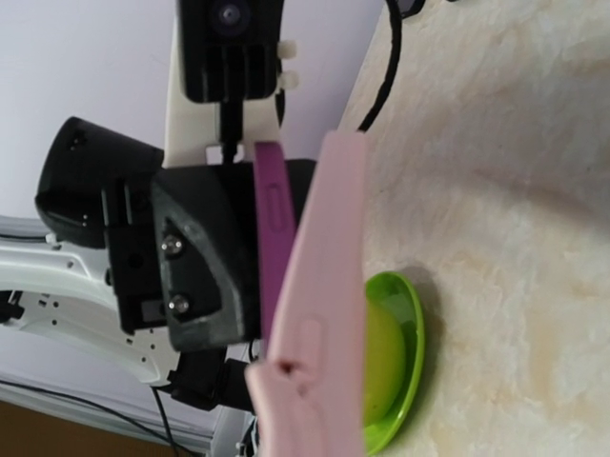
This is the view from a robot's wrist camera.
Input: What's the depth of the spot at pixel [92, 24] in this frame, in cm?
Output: 67.1 centimetres
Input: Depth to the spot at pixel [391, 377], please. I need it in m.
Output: 0.314 metres
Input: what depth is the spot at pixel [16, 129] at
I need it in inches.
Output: 26.9 inches
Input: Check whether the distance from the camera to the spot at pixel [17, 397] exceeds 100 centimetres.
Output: No
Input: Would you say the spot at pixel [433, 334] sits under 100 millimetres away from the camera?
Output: No
